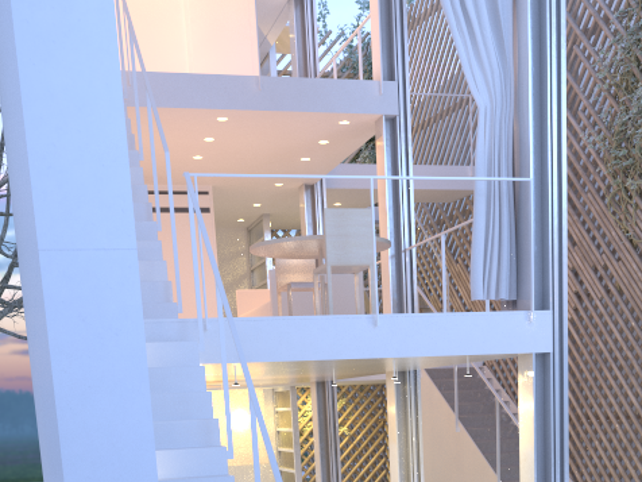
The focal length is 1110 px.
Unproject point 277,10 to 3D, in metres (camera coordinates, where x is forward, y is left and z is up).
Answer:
(8.83, 0.29, 1.47)

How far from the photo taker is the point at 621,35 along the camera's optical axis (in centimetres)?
721

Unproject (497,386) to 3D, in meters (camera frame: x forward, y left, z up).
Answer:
(8.44, -1.30, -1.02)

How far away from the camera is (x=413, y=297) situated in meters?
6.52

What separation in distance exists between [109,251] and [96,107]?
266mm

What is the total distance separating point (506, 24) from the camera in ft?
16.1

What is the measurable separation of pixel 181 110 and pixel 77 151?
3.98m

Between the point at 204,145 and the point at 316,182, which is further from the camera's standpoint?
the point at 316,182

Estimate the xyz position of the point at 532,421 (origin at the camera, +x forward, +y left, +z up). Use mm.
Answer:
(4618, -866, -697)

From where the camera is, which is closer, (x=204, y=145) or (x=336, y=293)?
(x=336, y=293)

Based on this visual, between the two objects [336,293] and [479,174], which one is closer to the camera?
[479,174]

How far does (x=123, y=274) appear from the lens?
7.89 ft

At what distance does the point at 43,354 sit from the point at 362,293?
3.21 meters

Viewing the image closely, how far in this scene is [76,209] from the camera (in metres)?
2.40

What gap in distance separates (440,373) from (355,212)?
158 inches

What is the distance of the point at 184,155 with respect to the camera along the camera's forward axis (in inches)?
292

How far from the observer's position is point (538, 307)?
4.75 metres

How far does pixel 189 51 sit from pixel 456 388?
266 centimetres

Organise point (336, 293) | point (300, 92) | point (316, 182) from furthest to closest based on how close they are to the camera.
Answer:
point (316, 182), point (300, 92), point (336, 293)

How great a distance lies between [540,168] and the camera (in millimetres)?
4823

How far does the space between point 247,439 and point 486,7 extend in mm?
2604

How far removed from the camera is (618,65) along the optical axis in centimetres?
742

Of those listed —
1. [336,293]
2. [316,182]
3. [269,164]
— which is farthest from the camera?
[316,182]
